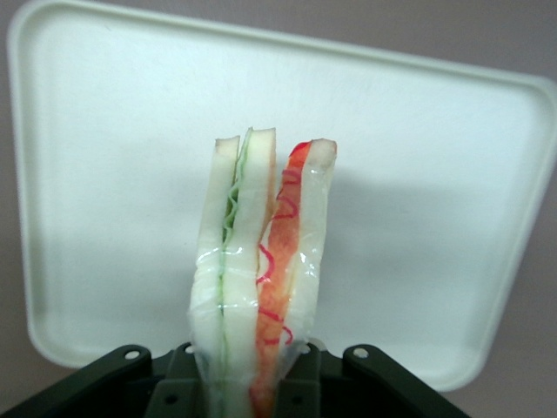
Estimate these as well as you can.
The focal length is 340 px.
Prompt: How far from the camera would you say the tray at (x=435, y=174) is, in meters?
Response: Depth: 0.262 meters.

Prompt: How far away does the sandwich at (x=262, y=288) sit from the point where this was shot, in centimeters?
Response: Its depth is about 11.5 centimeters.

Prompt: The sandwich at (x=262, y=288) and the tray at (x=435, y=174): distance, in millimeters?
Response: About 202 millimeters apart.

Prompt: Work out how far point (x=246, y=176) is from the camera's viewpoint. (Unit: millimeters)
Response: Around 136 millimeters.

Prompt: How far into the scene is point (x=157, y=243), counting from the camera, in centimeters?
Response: Depth: 26.0 centimeters.

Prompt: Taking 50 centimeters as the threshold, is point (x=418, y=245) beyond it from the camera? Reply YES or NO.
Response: NO

